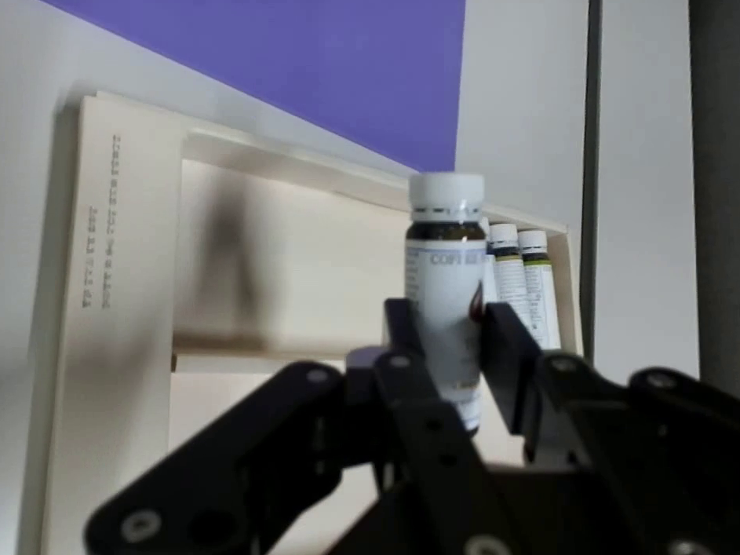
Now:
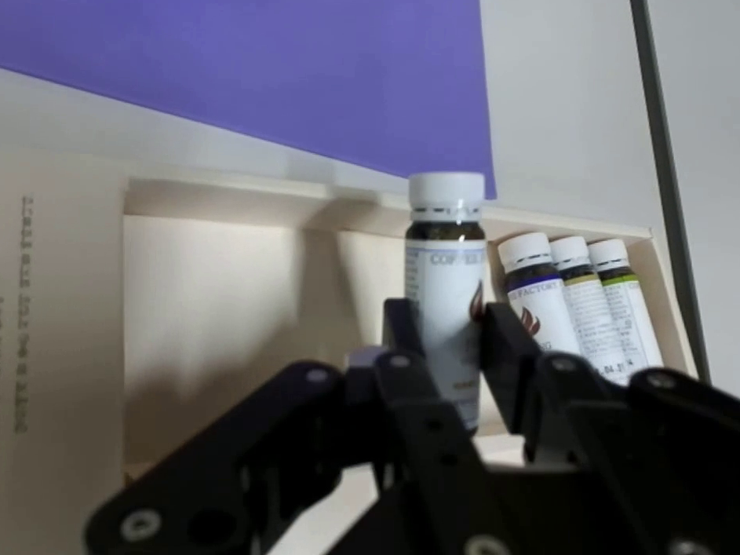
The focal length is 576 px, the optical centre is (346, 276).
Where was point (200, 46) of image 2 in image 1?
[238, 21]
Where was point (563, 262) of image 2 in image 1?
[497, 242]
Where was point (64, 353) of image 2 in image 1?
[137, 257]
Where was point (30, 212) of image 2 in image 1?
[118, 147]
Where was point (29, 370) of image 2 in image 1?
[112, 266]
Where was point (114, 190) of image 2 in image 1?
[178, 139]
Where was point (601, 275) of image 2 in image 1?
[524, 256]
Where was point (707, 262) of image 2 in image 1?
[608, 259]
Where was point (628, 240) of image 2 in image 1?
[549, 232]
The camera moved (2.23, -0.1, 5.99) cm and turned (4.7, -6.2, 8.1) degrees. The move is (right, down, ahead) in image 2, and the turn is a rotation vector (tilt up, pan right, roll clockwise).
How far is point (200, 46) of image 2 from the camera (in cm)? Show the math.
In image 1: (238, 21)
Lens distortion: small
Corrected for the turn = (238, 21) rotated by (-4.7, 6.2, -8.1) degrees = (274, 92)
Shift in x = 274 - 200 = 74 px
Pixels from centre = 274 - 346 = -72 px
Depth = (focal length × move right - pixels from centre × move ahead) / shift = (576 × 2.23 - (-72) × 5.99) / 74 = (1284.48 - (-431.28)) / 74 = 1715.76 / 74 = 23.2 cm
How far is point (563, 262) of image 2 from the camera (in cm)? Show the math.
In image 1: (497, 242)
Lens distortion: small
Corrected for the turn = (497, 242) rotated by (-4.7, 6.2, -8.1) degrees = (562, 263)
Shift in x = 562 - 563 = -1 px, too small to triangulate
Depth ≈ 27.3 cm
